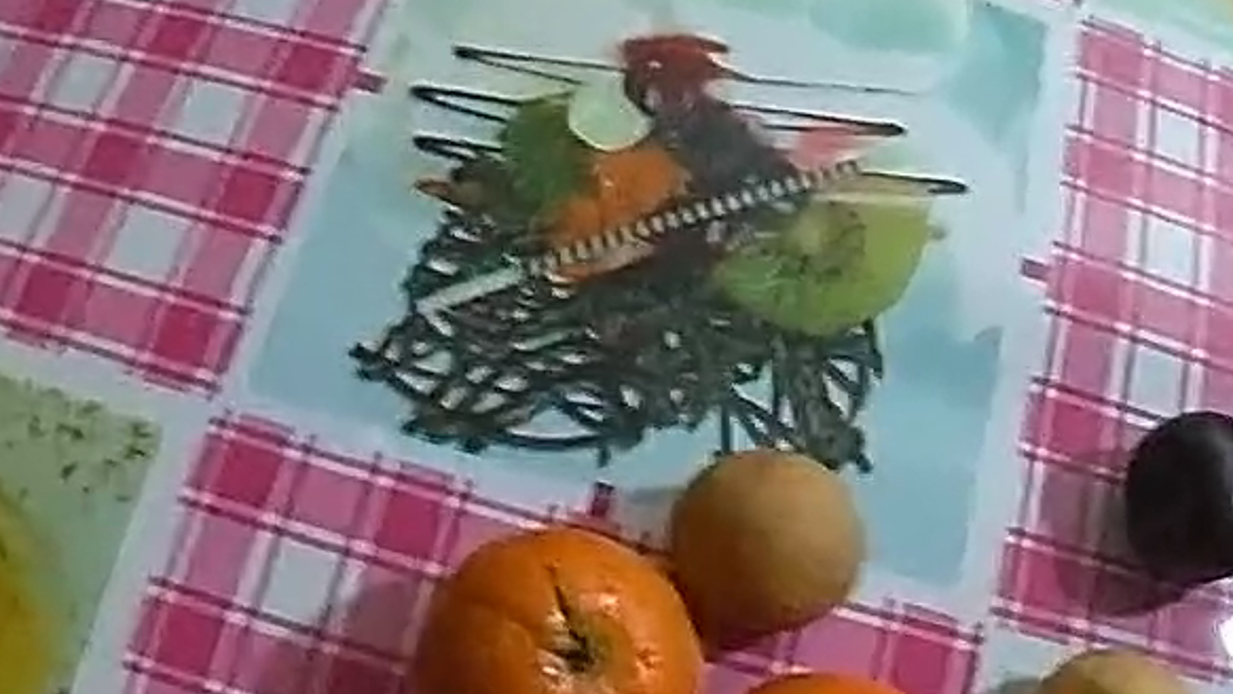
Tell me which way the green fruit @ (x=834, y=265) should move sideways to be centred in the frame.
Left.
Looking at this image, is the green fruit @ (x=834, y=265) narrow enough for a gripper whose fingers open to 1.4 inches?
Yes.
